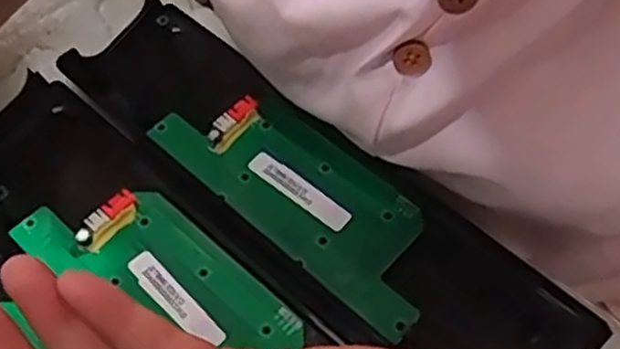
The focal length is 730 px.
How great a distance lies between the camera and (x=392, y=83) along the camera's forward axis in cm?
23.3

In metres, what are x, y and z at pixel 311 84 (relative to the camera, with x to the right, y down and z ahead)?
(0.001, -0.032, 0.257)

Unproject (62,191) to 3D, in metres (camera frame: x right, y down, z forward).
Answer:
(-0.133, 0.009, 0.388)

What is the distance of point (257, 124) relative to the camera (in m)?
0.319

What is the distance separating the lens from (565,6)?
0.632 feet

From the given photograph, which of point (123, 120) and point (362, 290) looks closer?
point (362, 290)

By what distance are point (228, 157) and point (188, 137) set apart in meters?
0.021

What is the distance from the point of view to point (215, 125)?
0.314m

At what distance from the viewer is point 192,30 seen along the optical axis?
1.139 feet

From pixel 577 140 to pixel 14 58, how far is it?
0.864 feet

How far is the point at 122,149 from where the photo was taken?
0.399 metres

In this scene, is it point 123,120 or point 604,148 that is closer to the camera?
point 604,148

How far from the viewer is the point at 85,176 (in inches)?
15.46

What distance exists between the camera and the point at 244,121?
1.043 ft

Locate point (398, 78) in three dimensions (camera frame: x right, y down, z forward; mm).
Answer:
(28, -30, 231)

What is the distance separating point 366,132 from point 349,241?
2.23 inches

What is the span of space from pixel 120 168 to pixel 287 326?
0.171 m

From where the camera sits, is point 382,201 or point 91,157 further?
point 91,157

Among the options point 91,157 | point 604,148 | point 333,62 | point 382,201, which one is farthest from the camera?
point 91,157

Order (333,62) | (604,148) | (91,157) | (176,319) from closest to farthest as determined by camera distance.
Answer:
(604,148) → (333,62) → (176,319) → (91,157)

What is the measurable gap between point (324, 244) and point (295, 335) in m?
0.041

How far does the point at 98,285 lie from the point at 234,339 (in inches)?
3.16

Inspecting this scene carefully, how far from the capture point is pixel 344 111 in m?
0.254
